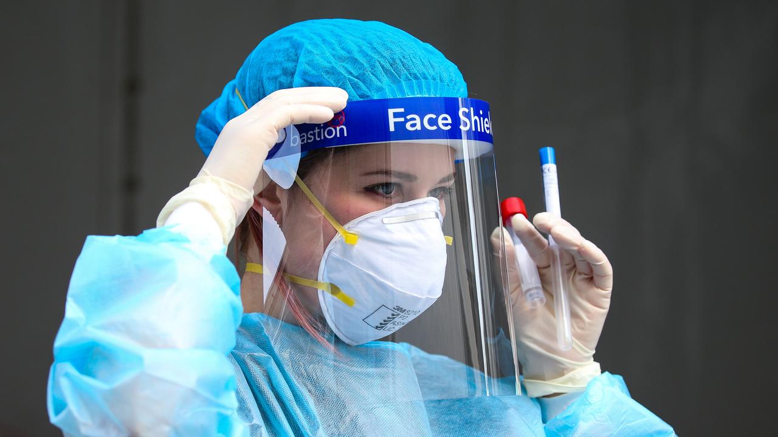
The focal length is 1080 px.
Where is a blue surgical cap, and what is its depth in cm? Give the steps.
Position in the image: (335, 65)
Edges: (204, 110), (442, 54)
Size in pixels = √((442 − 204)² + (110 − 54)²) = 244 px
Physical size ≈ 19.7 cm
Distance = focal length × physical size ÷ size in pixels = 1080 × 19.7 ÷ 244 = 87.2 cm
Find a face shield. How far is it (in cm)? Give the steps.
Position in the image: (386, 254)
Edges: (370, 102), (400, 400)
Size in pixels = √((400 − 370)² + (400 − 102)²) = 300 px
Physical size ≈ 23.2 cm
Distance = focal length × physical size ÷ size in pixels = 1080 × 23.2 ÷ 300 = 83.5 cm
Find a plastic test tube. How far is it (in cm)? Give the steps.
Position in the image: (555, 249)
Edges: (546, 147), (564, 349)
Size in pixels = √((564 − 546)² + (349 − 147)²) = 203 px
Physical size ≈ 18.5 cm
Distance = focal length × physical size ÷ size in pixels = 1080 × 18.5 ÷ 203 = 98.4 cm
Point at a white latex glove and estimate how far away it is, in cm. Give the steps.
Position in the image: (250, 152)
Edges: (161, 224), (317, 86)
Size in pixels = √((317 − 161)² + (224 − 86)²) = 208 px
Physical size ≈ 15.3 cm
Distance = focal length × physical size ÷ size in pixels = 1080 × 15.3 ÷ 208 = 79.4 cm
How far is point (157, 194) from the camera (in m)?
1.34
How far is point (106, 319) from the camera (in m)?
0.70
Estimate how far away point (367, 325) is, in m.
0.84
